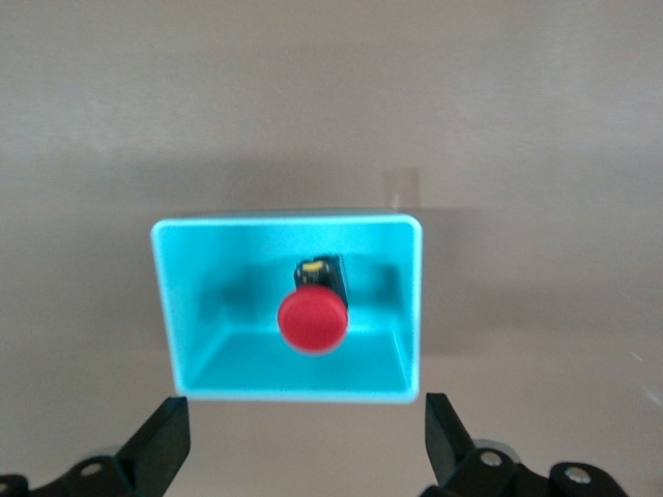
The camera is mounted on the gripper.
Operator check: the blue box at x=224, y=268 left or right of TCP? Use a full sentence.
Relative to the end effector, the blue box falls on the left.
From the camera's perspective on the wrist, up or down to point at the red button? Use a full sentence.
Pointing the TCP at the red button means moving it in the image up.
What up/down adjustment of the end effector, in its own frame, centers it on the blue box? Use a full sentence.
The gripper's vertical error to the blue box, expressed in its own frame, is 4.0cm up.
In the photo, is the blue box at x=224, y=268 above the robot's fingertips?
Yes.
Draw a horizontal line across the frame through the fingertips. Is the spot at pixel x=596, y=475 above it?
No.
